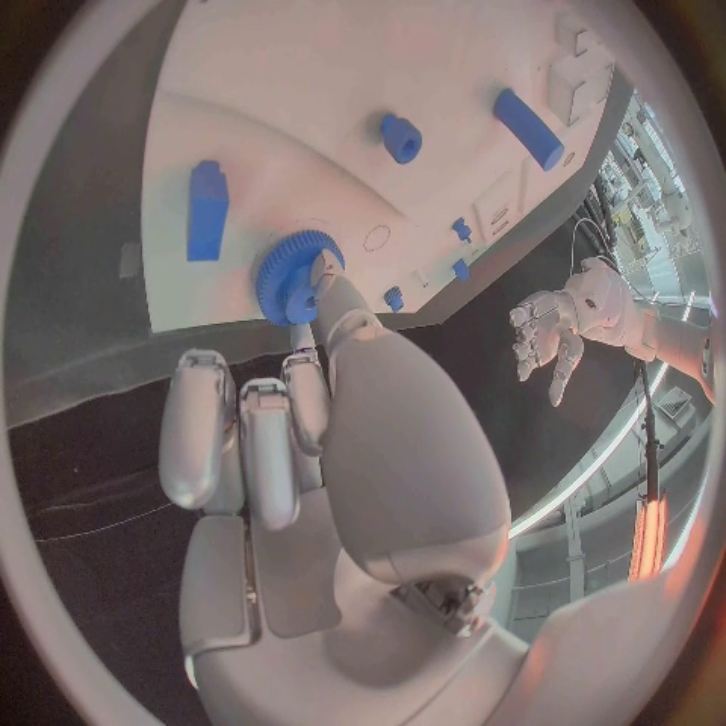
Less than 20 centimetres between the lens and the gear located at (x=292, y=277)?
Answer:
yes
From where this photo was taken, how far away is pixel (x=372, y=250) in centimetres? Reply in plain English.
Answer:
Maybe 15.1 centimetres.
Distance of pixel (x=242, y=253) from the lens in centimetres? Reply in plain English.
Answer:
Roughly 9.1 centimetres.
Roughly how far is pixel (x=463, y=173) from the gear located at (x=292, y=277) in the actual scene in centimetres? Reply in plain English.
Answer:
I get 12.1 centimetres.
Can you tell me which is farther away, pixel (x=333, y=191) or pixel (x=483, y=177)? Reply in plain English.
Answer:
My answer is pixel (x=483, y=177).
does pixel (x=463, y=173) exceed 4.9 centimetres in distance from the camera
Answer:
yes
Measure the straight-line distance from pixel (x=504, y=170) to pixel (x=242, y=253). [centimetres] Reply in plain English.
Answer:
I get 21.5 centimetres.
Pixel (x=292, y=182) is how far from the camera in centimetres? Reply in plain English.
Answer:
About 7.5 centimetres.
